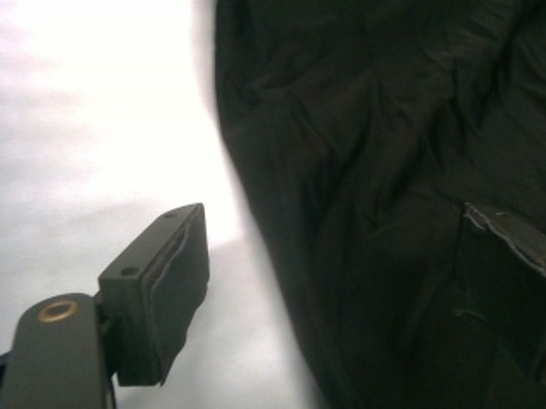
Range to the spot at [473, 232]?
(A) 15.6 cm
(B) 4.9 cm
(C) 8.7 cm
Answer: (C) 8.7 cm
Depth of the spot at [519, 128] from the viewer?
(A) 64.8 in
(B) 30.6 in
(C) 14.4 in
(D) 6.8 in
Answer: (D) 6.8 in
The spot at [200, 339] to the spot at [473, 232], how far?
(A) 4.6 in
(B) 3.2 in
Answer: (B) 3.2 in
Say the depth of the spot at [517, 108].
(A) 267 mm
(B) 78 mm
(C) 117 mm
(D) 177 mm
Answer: (D) 177 mm
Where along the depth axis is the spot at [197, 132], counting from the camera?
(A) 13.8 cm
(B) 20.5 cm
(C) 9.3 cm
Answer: (A) 13.8 cm
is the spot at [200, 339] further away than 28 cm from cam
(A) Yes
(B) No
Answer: (B) No
